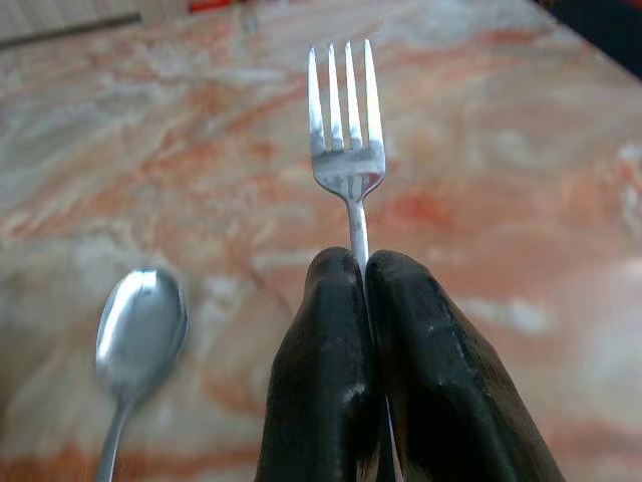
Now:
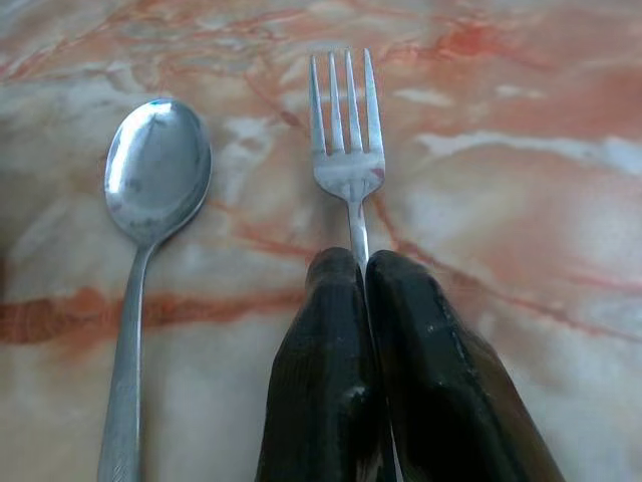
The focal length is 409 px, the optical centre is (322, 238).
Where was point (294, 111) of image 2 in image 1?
[261, 272]
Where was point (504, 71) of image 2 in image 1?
[434, 236]
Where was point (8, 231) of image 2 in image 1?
[8, 386]
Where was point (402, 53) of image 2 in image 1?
hidden
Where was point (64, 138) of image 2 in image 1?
[68, 293]
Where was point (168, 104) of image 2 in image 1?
[154, 272]
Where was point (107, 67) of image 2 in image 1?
[112, 225]
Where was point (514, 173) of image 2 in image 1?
hidden
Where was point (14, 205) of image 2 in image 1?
[17, 359]
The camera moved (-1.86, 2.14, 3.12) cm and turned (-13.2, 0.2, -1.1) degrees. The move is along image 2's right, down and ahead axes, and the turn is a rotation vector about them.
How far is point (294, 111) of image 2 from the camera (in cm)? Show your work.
In image 1: (261, 272)
Lens distortion: small
Corrected for the turn = (261, 272) rotated by (13.2, -0.2, 1.1) degrees = (259, 176)
Parallax in y = 176 − 111 = 65 px
Pixels from centre = 176 − 238 = -62 px
Depth = (focal length × move down − pixels from centre × move ahead) ÷ parallax = (409 × 2.14 − (-62) × 3.12) ÷ 65 = (875.26 − (-193.44)) ÷ 65 = 1068.7 ÷ 65 = 16.4 cm
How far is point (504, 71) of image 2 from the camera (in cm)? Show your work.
In image 1: (434, 236)
Lens distortion: small
Corrected for the turn = (434, 236) rotated by (13.2, -0.2, 1.1) degrees = (436, 142)
Parallax in y = 142 − 71 = 71 px
Pixels from centre = 142 − 238 = -96 px
Depth = (focal length × move down − pixels from centre × move ahead) ÷ parallax = (409 × 2.14 − (-96) × 3.12) ÷ 71 = (875.26 − (-299.52)) ÷ 71 = 1174.78 ÷ 71 = 16.5 cm
